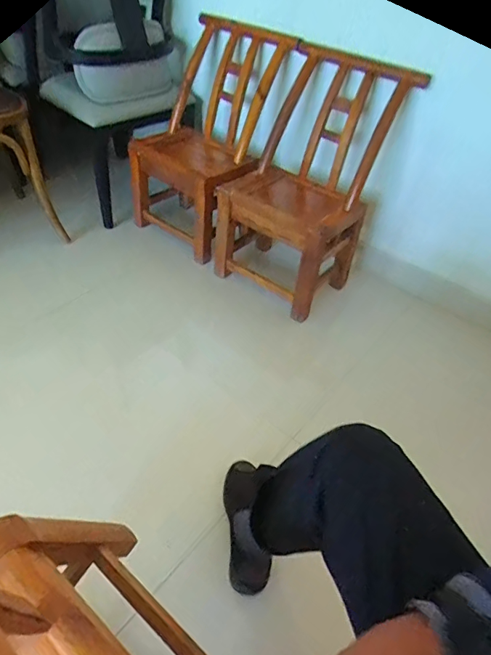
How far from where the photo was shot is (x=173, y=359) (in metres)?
1.97

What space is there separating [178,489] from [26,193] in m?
1.31

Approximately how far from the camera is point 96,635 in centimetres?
47.9

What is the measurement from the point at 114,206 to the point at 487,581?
5.189ft

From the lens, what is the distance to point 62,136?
162.5 cm

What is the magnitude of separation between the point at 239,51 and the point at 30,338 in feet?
4.24

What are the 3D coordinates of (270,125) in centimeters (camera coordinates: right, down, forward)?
(8.0, -64.4, 146.9)

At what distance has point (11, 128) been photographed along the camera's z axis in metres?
1.34

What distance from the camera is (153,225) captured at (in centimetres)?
170.5

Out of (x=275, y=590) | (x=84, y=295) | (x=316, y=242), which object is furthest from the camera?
(x=84, y=295)

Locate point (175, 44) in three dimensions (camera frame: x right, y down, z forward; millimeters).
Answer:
(-241, -972, 1580)

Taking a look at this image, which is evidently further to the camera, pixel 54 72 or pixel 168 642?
pixel 54 72

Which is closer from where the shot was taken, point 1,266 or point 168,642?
point 168,642

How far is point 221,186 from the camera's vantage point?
4.407 feet

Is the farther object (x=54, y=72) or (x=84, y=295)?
(x=84, y=295)

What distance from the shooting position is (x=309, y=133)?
1.39m

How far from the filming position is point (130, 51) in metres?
1.47

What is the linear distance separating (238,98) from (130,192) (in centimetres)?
49.5

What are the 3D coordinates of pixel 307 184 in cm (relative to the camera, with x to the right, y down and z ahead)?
(18.3, -42.3, 135.5)

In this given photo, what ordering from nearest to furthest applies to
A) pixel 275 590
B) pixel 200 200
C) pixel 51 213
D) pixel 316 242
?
pixel 275 590 < pixel 316 242 < pixel 200 200 < pixel 51 213

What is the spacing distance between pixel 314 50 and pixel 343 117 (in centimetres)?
18.9

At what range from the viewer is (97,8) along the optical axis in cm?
135.1

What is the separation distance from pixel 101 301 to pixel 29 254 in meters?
0.31
